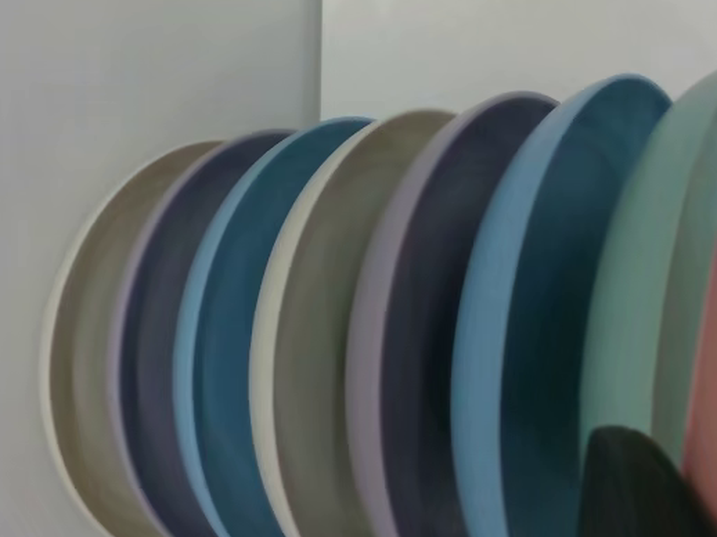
(1) How far is the surface at column 328, row 97 from me, looking through this camera? Roughly is fine.
Solution: 0.51 meters
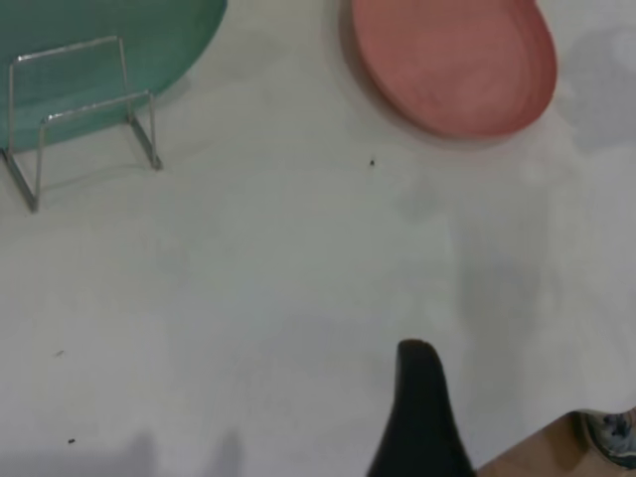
(2) How far is the surface at column 500, row 279 from me, looking through this camera? Roughly is fine.
Solution: 0.50 meters
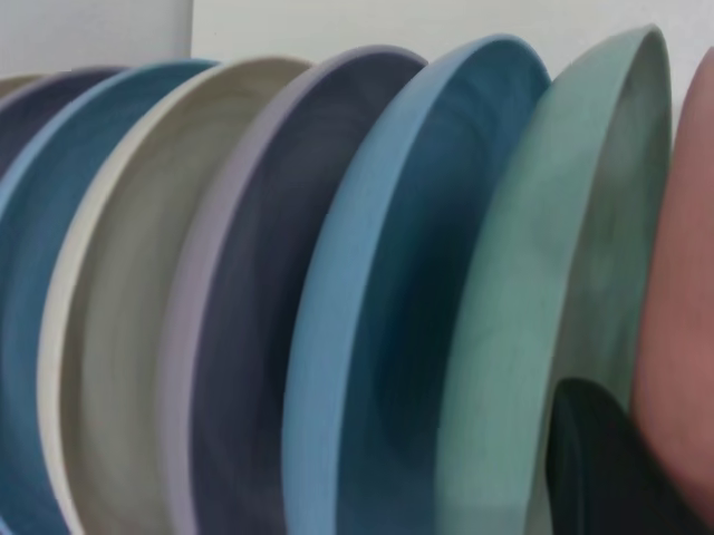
(3) How far is the surface at column 209, row 28 from me, looking through this camera? Roughly is fine.
Solution: 0.39 meters
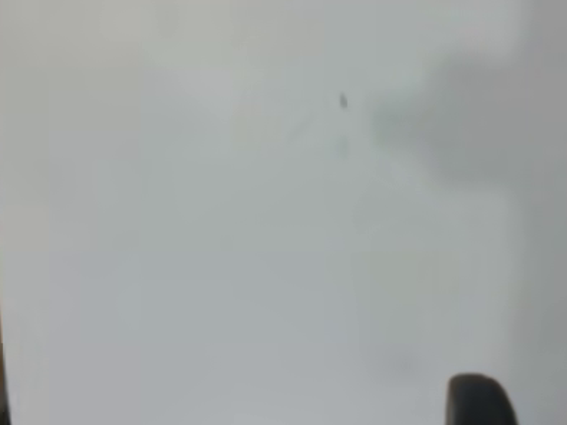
(4) How far is the surface at column 223, row 42 from me, looking through this camera? Roughly is fine.
Solution: 0.45 meters
